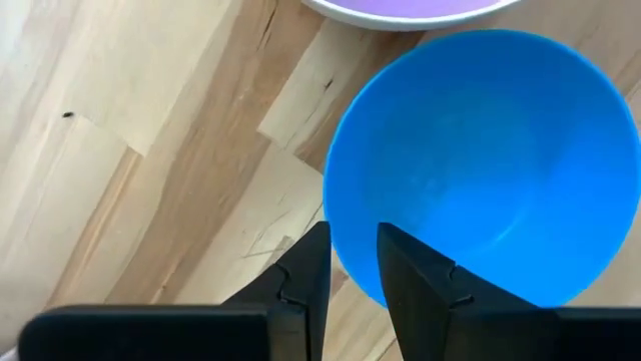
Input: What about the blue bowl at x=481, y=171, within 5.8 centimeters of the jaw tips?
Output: No
